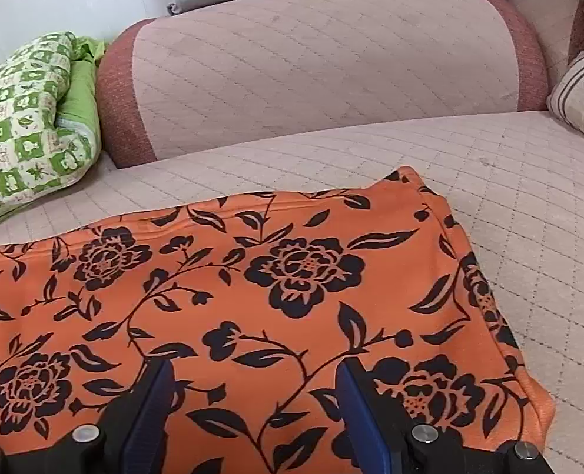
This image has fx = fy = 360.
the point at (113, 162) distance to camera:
55.1 centimetres
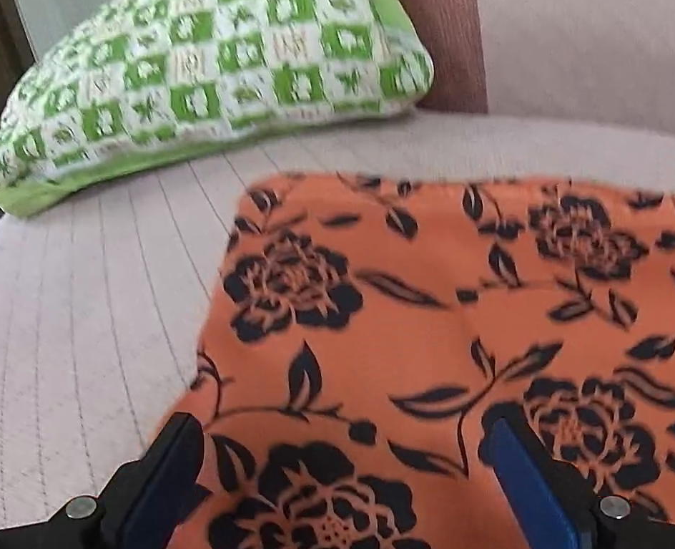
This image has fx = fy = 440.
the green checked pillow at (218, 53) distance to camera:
35.5 centimetres
